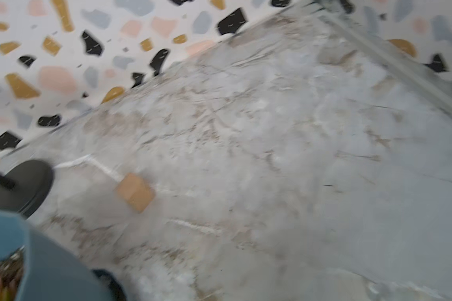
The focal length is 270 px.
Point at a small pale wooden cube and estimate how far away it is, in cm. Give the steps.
Pixel: (134, 189)
Endpoints: (123, 180), (148, 203)
Apparent size = sqrt((148 - 123)^2 + (203 - 180)^2) = 34 px
True size ≈ 3.9 cm
Depth = focal length * true size / apparent size = 270 * 3.9 / 34 = 31.0 cm
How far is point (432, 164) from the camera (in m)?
0.237
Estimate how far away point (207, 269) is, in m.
0.255
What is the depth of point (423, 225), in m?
0.214
